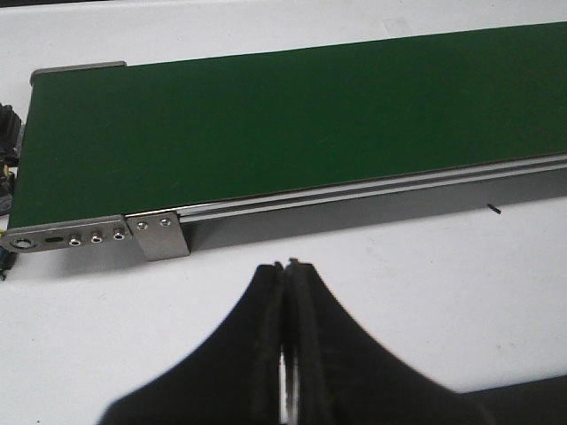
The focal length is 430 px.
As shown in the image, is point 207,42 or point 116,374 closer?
point 116,374

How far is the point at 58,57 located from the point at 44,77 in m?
0.133

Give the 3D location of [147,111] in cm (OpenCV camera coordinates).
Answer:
(-11.0, -6.6, 35.1)

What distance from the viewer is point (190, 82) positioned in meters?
0.370

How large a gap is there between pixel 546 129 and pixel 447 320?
17.2 centimetres

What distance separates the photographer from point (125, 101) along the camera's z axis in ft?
1.168

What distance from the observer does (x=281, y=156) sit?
0.330 metres

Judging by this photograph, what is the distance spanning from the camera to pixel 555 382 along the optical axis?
1.009 ft

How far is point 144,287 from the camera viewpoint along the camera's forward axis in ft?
1.132

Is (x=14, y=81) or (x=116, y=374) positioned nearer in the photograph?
(x=116, y=374)

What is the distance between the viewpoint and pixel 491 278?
14.08 inches

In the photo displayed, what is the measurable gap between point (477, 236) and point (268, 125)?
8.05 inches

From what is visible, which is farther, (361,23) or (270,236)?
(361,23)

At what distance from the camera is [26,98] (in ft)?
1.465

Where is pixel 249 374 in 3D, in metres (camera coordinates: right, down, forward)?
(-0.005, 0.028, 0.067)

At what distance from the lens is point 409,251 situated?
36.9cm

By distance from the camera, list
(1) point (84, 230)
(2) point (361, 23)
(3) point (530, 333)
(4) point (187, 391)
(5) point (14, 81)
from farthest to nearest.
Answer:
(2) point (361, 23), (5) point (14, 81), (3) point (530, 333), (1) point (84, 230), (4) point (187, 391)

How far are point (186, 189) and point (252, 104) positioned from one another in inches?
3.76

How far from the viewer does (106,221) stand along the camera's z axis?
0.295m

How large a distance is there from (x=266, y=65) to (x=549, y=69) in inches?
9.97

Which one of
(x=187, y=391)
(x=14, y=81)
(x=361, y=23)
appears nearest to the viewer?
(x=187, y=391)

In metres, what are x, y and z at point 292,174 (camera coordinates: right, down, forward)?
(0.006, -0.013, 0.321)

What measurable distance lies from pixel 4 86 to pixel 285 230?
13.16 inches
